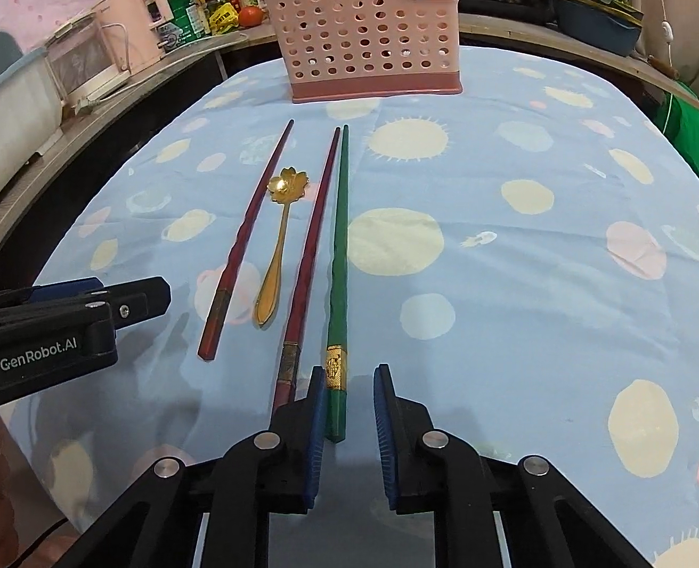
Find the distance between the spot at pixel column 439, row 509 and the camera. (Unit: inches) ~2.3 inches
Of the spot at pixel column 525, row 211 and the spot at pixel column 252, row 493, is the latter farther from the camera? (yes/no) no
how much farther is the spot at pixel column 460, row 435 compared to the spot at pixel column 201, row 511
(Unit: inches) ~2.0 inches
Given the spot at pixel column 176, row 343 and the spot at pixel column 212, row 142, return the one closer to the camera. the spot at pixel column 176, row 343
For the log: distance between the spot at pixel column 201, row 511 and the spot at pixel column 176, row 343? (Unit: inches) ~4.5 inches
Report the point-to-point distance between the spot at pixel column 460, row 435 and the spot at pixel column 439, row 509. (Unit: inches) ~2.2 inches
